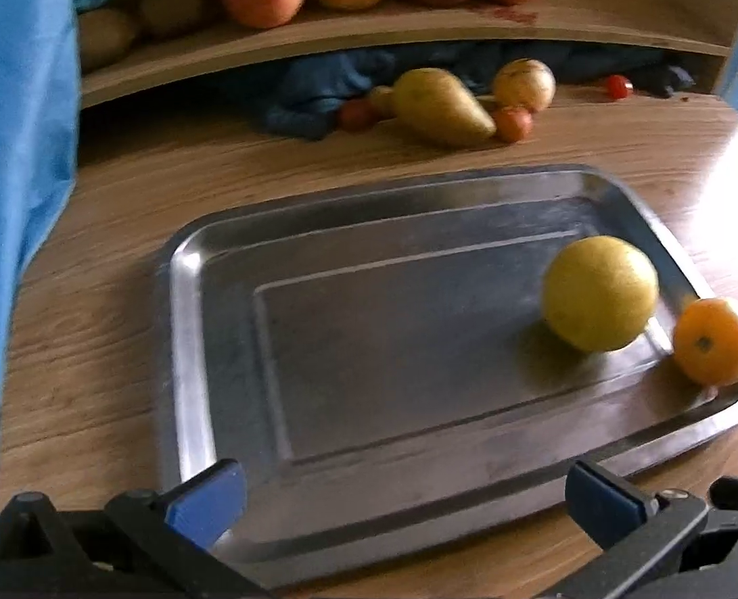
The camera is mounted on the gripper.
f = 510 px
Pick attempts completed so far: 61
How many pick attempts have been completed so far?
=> So far, 61 pick attempts have been completed.
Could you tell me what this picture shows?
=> A metal tray holding round fruit sits on a wood-grain surface, with more produce behind it and two gripper fingers in the foreground.
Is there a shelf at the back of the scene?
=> Yes, there is a shelf along the back.
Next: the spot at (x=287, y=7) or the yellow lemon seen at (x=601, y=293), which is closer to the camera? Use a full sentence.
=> For the spot at (x=287, y=7) versus the yellow lemon seen at (x=601, y=293), closer to the camera is the yellow lemon seen at (x=601, y=293).
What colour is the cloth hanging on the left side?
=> The cloth hanging on the left is blue.
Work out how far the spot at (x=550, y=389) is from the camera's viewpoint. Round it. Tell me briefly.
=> The spot at (x=550, y=389) is at a depth of 9in.
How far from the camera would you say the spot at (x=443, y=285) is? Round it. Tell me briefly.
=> Measured from the camera, the spot at (x=443, y=285) is 10in away.
